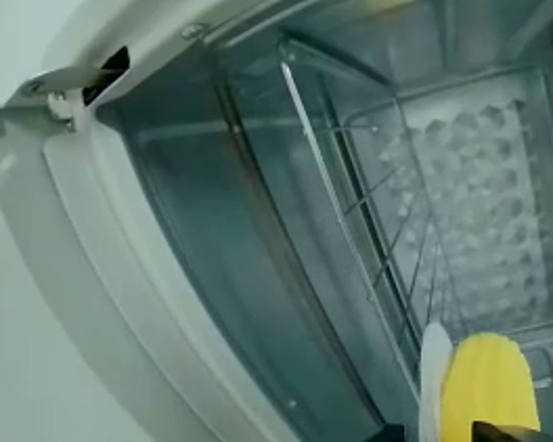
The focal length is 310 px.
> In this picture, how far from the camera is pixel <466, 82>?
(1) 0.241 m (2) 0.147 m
(1) 0.241 m
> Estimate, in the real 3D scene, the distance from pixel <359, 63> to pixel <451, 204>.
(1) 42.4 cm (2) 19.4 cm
(2) 19.4 cm
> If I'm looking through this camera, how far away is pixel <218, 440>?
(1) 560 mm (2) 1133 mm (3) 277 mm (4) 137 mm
(4) 137 mm
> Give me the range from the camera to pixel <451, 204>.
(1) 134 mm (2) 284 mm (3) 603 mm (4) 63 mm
(2) 284 mm
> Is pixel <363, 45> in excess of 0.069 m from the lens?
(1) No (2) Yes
(2) Yes
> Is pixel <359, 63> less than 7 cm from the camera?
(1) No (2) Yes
(1) No
